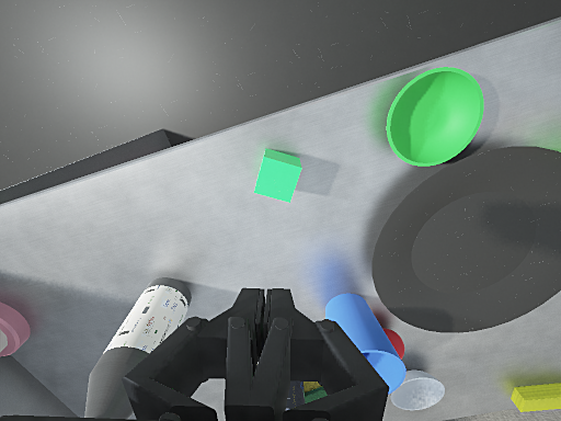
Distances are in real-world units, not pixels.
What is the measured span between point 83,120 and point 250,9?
2.567 feet

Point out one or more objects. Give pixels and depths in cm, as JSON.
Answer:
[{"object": "bowl", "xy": [435, 116], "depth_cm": 25.3}, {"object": "plate", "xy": [474, 242], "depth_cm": 31.2}, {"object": "block", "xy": [277, 175], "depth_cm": 24.5}, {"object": "cup", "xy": [367, 337], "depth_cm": 27.7}, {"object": "bottle", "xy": [134, 345], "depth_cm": 25.1}]

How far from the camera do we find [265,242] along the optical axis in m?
0.316

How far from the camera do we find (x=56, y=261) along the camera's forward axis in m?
0.327

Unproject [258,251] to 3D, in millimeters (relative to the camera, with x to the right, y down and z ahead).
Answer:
(-27, 49, 322)

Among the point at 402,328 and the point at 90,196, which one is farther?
the point at 402,328

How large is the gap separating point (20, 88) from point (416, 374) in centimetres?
154.0

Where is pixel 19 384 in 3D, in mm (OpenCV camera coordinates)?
(-401, 267, 414)

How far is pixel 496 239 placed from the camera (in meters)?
0.310

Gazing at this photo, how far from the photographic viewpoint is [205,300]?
1.162 feet

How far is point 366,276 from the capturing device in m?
0.338

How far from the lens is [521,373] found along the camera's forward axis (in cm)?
41.8

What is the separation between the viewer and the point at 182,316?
1.042ft

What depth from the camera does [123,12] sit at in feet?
3.082

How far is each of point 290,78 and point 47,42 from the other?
89.1 centimetres

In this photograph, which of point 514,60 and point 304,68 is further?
point 304,68

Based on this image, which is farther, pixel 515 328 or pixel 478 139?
pixel 515 328

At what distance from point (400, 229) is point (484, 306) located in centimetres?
17.2
